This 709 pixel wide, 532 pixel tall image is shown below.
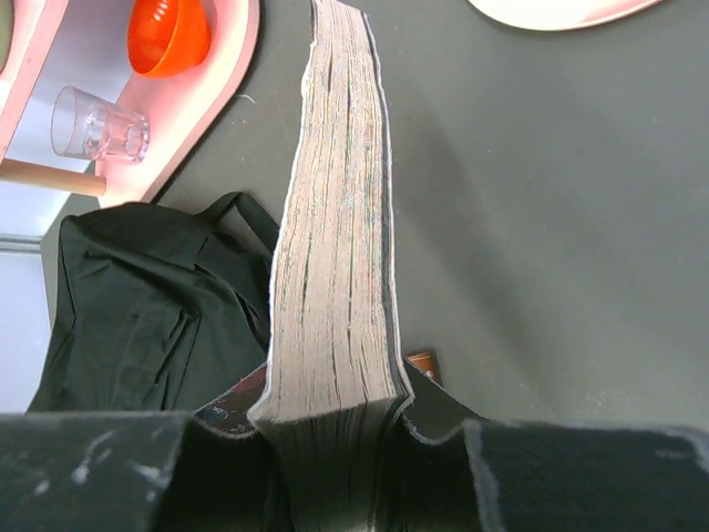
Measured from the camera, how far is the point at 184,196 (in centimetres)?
55.1

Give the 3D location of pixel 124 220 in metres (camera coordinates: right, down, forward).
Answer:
(-0.248, -0.054, 0.465)

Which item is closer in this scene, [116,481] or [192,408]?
[116,481]

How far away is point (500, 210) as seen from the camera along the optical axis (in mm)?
299

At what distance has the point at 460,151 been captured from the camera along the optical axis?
0.320 m

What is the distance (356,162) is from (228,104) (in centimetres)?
46.6

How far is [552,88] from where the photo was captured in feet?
0.924

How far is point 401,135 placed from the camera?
353mm

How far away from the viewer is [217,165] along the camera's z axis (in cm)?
51.0

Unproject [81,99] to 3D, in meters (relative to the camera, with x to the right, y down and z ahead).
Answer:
(-0.325, -0.203, 0.510)

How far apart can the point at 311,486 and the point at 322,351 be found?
23 mm

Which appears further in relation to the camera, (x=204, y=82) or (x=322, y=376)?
(x=204, y=82)

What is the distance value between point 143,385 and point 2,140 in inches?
11.04

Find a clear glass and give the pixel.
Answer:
[94, 124]

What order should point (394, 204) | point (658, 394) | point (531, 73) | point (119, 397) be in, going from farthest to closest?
point (119, 397) → point (394, 204) → point (531, 73) → point (658, 394)

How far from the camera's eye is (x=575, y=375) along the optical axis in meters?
0.264

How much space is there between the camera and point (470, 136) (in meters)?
0.316

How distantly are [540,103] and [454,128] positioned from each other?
0.061 meters

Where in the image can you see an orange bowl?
(170, 31)
